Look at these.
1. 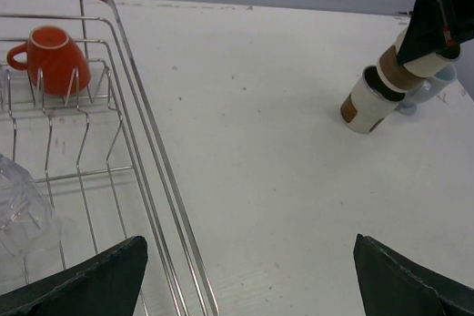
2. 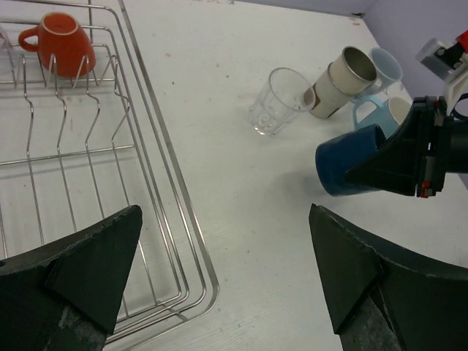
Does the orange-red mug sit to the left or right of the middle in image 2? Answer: Left
